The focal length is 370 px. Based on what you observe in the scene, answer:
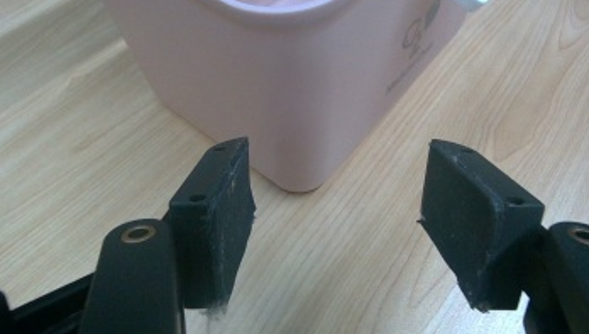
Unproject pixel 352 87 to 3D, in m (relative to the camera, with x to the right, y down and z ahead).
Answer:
(0.027, -0.036, 0.165)

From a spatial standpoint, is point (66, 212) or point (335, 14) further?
point (66, 212)

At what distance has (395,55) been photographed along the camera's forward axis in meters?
0.189

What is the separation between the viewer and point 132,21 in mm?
186

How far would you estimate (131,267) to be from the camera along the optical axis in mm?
63

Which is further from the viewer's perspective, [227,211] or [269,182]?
[269,182]

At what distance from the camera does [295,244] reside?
0.670 feet

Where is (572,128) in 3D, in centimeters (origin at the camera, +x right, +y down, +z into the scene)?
(18.5, -2.6, 23.6)

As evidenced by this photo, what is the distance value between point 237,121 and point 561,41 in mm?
267

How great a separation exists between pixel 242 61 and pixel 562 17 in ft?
0.986

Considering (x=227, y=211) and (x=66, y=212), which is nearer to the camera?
(x=227, y=211)

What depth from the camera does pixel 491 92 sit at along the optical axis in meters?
0.255

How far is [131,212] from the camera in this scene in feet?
0.723

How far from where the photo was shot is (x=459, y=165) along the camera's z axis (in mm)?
88

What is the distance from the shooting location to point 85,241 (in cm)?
21.2

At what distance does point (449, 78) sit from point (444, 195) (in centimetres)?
19.9

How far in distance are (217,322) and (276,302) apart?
0.101 ft

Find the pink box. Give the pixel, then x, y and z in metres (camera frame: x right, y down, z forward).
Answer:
[300,97], at (0.003, -0.028, 0.146)
